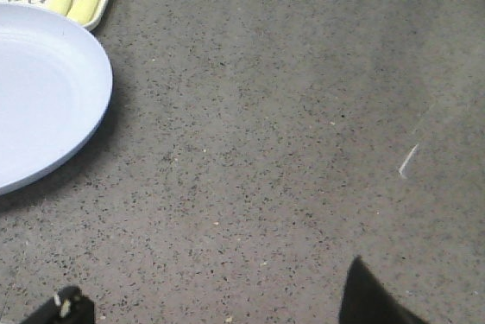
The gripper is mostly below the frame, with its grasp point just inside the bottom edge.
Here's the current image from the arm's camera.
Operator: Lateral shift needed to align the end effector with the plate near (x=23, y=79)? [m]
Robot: Just about 0.168 m to the left.
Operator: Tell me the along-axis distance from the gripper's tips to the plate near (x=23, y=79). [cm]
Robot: The plate near (x=23, y=79): 29.5 cm.
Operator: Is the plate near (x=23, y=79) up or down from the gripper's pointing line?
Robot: Move up.
